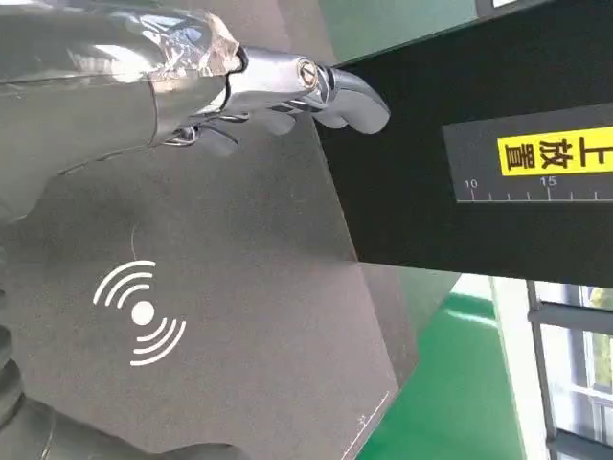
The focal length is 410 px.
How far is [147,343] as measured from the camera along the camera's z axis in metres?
0.219

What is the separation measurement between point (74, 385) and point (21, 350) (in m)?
0.031

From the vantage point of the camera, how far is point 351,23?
0.346 m

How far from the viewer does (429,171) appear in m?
0.269

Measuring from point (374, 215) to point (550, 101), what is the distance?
0.140 m

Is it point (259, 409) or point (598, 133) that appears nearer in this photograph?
point (598, 133)

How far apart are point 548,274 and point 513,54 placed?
0.429 feet

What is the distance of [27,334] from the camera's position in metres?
0.177

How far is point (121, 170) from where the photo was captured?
0.207 meters

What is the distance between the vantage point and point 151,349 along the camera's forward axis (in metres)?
0.221

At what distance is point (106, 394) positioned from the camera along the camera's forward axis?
0.670 feet

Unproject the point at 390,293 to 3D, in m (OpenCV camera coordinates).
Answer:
(0.080, 0.062, 0.400)

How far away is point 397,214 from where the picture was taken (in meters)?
0.303

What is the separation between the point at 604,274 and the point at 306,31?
0.248 metres

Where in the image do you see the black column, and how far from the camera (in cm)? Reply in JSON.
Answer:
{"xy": [497, 220], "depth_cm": 25.7}

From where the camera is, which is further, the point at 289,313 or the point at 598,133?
the point at 289,313

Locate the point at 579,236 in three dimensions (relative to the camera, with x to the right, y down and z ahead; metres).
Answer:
(0.150, 0.004, 0.231)
